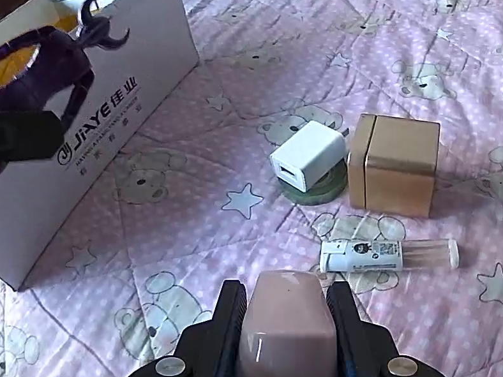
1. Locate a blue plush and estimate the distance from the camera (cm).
Not in frame.
2. Point to a gold tin, then give the depth in cm.
x=392, y=164, 21.4 centimeters
